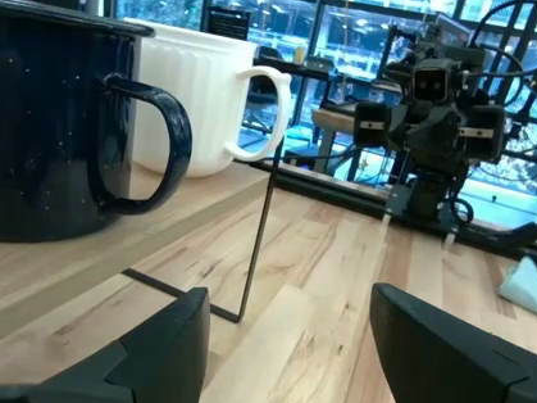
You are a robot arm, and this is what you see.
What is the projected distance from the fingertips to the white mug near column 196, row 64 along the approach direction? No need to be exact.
approx. 169 millimeters
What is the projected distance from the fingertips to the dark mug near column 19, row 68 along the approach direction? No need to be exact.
approx. 54 millimeters
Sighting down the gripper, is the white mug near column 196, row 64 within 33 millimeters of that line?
nope
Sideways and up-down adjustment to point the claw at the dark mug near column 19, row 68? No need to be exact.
left 89 millimeters, then up 59 millimeters
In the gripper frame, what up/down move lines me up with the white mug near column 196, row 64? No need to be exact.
up 64 millimeters
